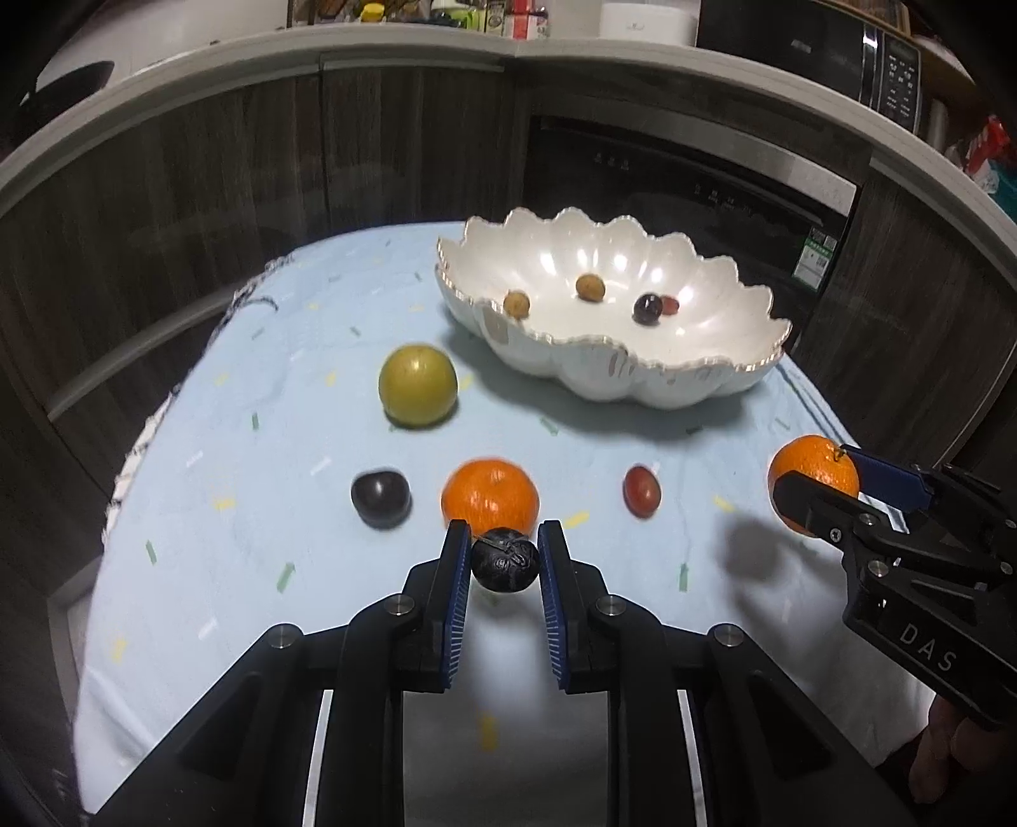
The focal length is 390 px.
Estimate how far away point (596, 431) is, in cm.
24.1
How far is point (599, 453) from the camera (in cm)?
22.8
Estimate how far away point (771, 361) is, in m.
0.194
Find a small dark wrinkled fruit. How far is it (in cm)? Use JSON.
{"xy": [506, 560], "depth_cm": 11.0}
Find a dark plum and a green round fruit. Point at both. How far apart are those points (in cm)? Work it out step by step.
Dark plum: at (381, 498), depth ≈ 17.5 cm
Green round fruit: at (417, 383), depth ≈ 21.4 cm
Gap in the image plane ≈ 5.9 cm
Depth gap = 21.4 - 17.5 = 3.9 cm
Total distance = √(gap in the image plane² + depth gap²) = √(5.9² + 3.9²) = 7.1 cm
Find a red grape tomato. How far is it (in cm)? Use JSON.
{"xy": [642, 490], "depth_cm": 19.4}
